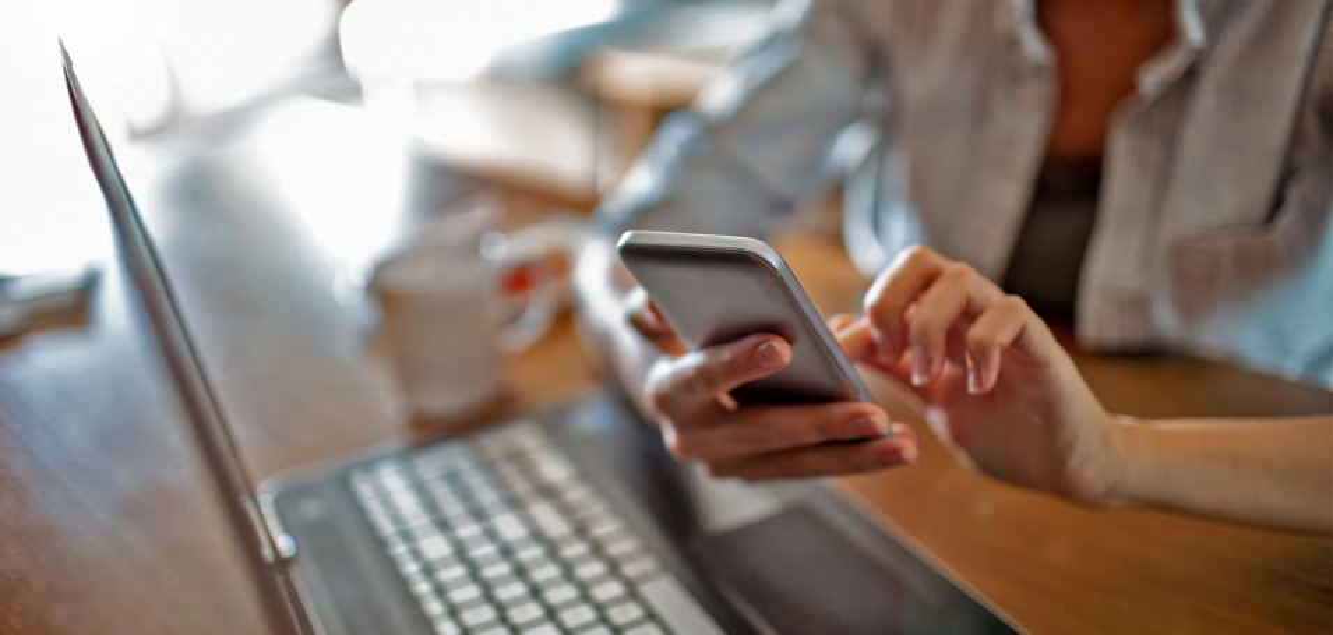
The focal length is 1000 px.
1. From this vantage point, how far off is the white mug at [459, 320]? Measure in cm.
About 60.4cm.
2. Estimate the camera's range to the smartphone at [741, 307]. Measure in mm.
360mm from the camera.
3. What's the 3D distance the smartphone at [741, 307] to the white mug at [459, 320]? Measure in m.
Somewhere around 0.288m.
